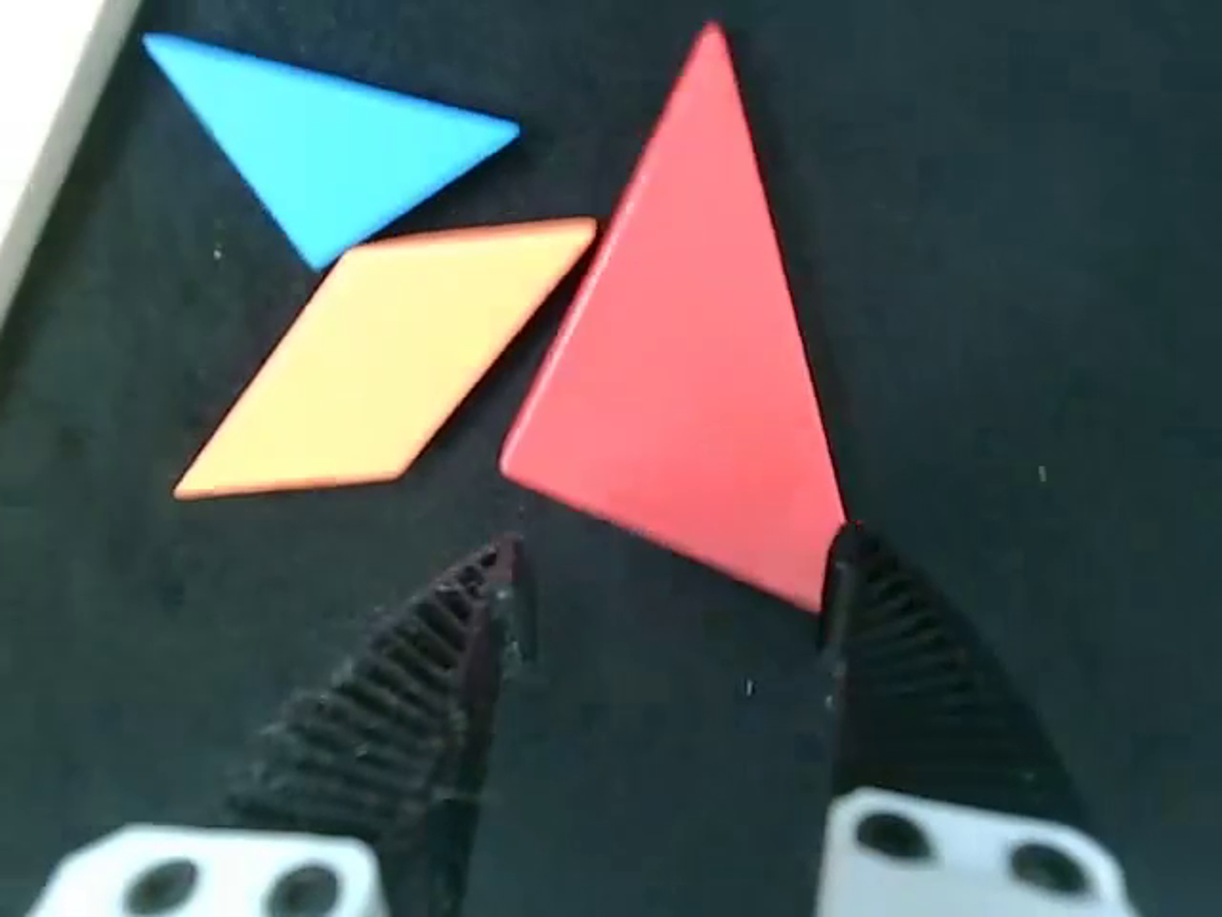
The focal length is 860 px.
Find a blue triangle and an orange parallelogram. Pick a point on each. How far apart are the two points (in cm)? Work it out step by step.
Blue triangle: pixel (325, 132), depth ≈ 11.8 cm
Orange parallelogram: pixel (394, 354), depth ≈ 13.3 cm
Offset in the image plane ≈ 2.9 cm
Depth offset = 13.3 − 11.8 = 1.5 cm
Distance = √(offset in the image plane² + depth offset²) = √(2.9² + 1.5²) = 3.3 cm
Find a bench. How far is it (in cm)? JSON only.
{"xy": [1068, 232], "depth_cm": 13.3}
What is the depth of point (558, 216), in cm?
13.0
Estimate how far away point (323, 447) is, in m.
0.14
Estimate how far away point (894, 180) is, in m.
0.13
